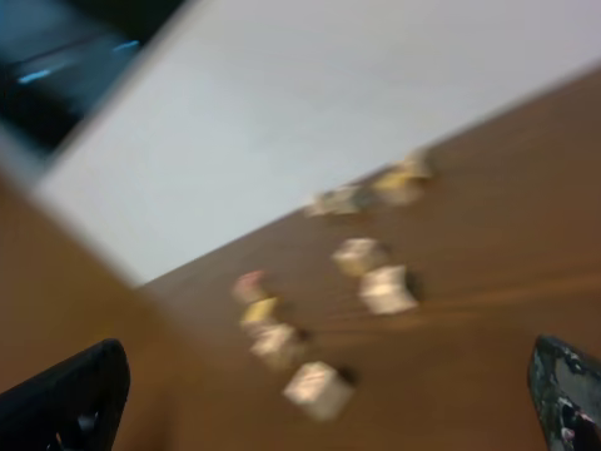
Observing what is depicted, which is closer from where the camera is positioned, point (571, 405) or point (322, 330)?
point (571, 405)

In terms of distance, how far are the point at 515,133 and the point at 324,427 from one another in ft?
1.275

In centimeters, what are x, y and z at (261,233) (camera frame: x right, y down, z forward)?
(-7.4, 1.5, 78.4)

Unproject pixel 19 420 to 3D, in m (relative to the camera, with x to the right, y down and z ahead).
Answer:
(-0.044, 0.030, 0.065)

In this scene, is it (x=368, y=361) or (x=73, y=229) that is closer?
(x=368, y=361)

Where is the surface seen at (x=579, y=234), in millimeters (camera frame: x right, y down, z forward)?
(216, 7, 302)

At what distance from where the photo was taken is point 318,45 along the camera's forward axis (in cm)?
56.2

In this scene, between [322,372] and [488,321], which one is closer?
[488,321]

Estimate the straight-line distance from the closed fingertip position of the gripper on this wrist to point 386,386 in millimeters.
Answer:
248

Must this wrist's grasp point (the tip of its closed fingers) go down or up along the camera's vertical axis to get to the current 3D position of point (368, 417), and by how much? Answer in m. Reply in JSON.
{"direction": "down", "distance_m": 0.111}

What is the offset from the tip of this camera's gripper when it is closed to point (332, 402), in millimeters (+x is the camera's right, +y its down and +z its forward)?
(22, 112, 239)

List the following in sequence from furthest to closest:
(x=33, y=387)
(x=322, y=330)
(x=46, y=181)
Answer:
(x=46, y=181), (x=322, y=330), (x=33, y=387)

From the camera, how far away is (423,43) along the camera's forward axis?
0.511 m

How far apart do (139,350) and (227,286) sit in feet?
0.664

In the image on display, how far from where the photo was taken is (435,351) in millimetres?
310

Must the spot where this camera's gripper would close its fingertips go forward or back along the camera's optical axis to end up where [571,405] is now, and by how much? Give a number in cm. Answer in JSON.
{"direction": "back", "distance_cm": 1.7}

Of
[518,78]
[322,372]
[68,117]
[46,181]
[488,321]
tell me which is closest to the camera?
[488,321]

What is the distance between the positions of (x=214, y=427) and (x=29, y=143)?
0.808m

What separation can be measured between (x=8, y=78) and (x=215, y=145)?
0.451 metres

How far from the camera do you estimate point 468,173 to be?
1.538 ft

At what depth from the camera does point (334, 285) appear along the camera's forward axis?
1.563ft

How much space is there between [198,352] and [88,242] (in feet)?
2.114

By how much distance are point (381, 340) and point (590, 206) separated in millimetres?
206

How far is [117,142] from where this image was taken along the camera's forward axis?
2.693ft

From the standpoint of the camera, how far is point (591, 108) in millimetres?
410

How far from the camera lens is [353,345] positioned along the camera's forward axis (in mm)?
378

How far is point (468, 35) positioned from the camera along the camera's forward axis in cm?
48.7
